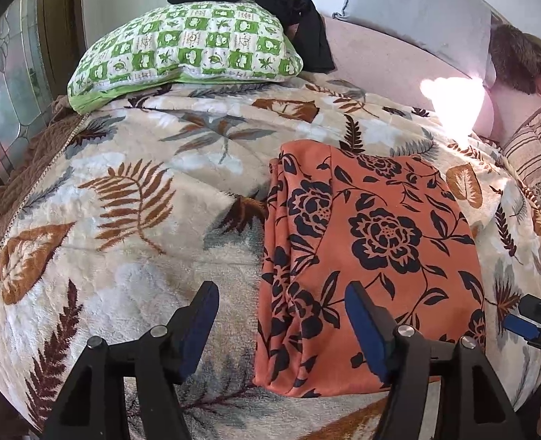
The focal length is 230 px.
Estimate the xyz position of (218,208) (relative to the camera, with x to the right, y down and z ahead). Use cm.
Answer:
(-5.5, -1.2, 24.2)

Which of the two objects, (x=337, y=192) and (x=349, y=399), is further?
(x=337, y=192)

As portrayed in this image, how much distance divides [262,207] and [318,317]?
134 mm

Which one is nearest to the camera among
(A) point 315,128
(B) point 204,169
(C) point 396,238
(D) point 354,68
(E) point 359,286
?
(E) point 359,286

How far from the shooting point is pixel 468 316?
0.149 metres

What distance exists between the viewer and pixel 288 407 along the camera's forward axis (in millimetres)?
137

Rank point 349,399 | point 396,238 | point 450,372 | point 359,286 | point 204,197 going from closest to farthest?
point 450,372, point 359,286, point 349,399, point 396,238, point 204,197

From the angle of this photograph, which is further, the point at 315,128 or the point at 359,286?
the point at 315,128

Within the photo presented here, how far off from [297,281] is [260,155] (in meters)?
0.203

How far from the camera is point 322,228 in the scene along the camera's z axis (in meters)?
0.187

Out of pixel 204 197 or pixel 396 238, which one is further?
pixel 204 197

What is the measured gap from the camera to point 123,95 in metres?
0.365

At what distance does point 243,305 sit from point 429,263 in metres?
0.171

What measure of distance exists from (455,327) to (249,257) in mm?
206

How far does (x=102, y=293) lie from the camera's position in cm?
16.6

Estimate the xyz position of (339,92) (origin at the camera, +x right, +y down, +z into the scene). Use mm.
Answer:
(163, -308, 483)

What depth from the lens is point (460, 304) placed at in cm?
15.4

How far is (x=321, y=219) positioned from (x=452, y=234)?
0.153 m

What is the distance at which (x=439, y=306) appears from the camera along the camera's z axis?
0.502 feet

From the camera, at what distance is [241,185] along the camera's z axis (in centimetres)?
27.4

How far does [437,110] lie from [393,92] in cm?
15.6

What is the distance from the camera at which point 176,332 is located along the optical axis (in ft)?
0.244

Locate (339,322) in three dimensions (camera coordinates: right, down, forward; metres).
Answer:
(0.048, 0.071, 0.146)
